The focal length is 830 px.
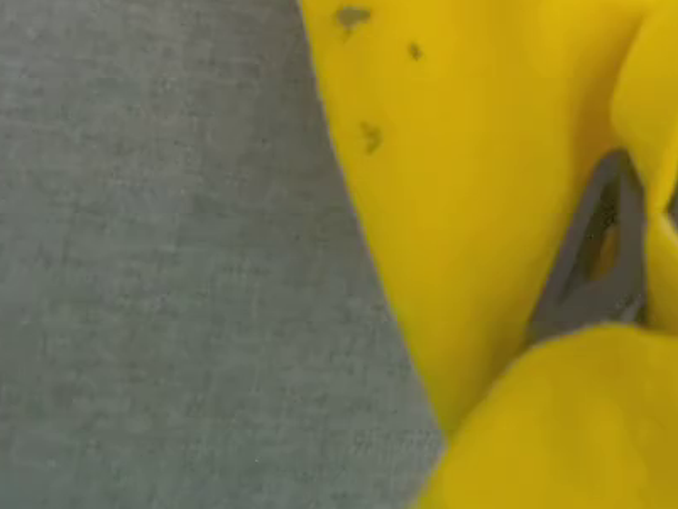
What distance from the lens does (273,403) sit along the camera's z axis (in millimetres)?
151

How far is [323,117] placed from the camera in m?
0.15

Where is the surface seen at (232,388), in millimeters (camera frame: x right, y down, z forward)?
(-16, 21, 150)

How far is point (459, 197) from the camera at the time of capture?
13.2 cm

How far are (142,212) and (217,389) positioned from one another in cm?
3.1

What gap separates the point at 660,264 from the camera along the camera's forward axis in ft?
0.25

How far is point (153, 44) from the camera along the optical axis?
15.0cm

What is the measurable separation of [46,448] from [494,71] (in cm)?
8.8

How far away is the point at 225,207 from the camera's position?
5.93 inches

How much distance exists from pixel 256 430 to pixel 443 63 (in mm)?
67

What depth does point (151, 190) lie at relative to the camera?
0.15 metres

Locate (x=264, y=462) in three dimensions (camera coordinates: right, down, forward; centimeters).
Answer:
(-1.0, 3.3, 15.0)

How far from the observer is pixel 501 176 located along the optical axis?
131 millimetres

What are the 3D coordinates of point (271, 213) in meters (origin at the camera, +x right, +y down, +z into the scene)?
(-0.011, -0.007, 0.152)

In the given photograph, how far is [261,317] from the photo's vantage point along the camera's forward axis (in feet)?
0.49
